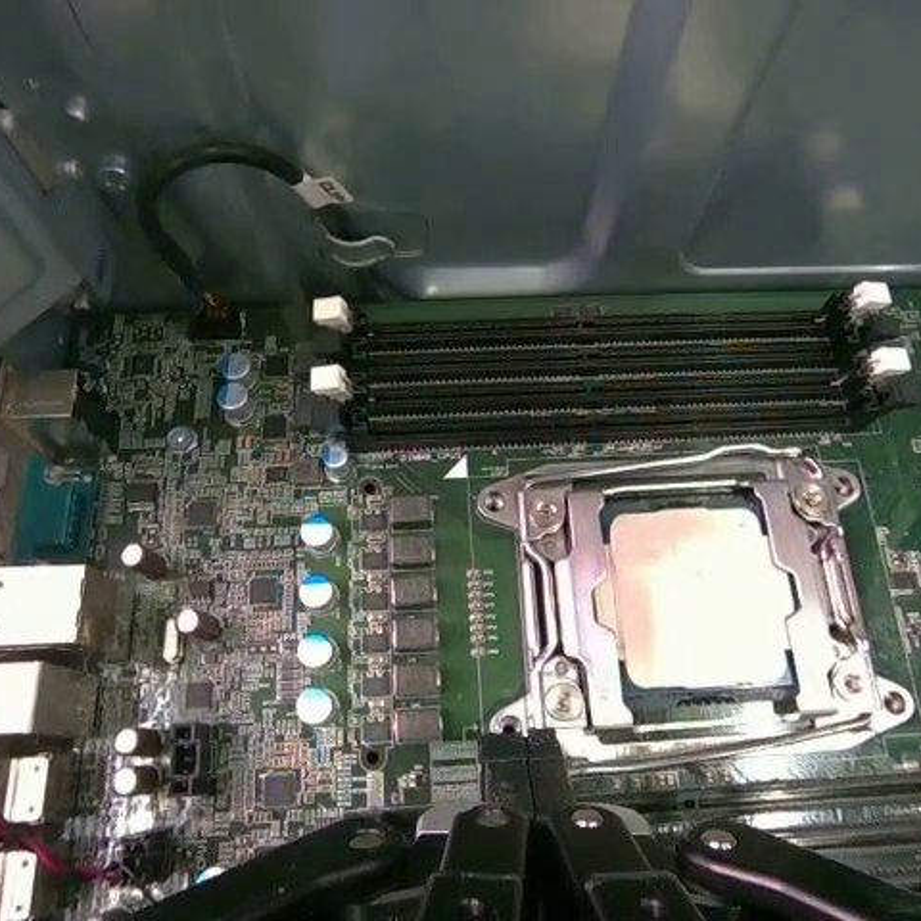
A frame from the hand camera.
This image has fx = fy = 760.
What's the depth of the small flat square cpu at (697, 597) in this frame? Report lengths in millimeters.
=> about 184 millimeters
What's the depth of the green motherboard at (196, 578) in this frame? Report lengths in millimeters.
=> about 189 millimeters
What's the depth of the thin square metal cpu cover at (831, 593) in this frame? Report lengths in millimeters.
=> about 188 millimeters
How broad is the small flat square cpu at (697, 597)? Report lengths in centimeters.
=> about 4.4 centimeters
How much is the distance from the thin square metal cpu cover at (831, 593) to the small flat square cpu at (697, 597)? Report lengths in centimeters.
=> about 3.5 centimeters
